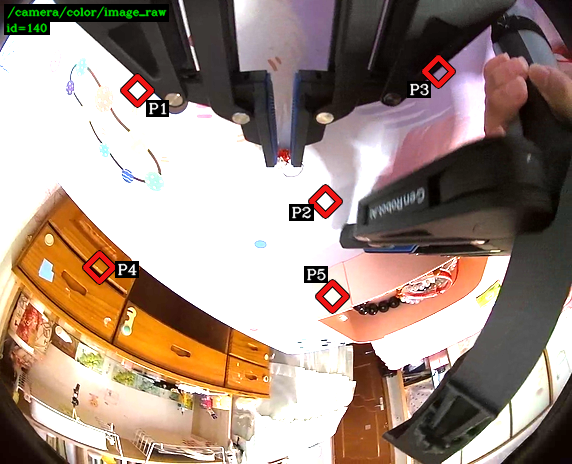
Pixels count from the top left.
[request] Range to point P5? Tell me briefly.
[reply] 7.1 inches.
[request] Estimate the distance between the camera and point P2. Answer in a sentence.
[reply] I'd estimate 6.1 inches.
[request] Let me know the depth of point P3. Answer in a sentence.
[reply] It's 3.5 inches away.
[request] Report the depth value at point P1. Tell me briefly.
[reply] About 3.8 inches from the camera.
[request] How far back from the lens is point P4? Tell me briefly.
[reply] Depth: 17.5 inches.
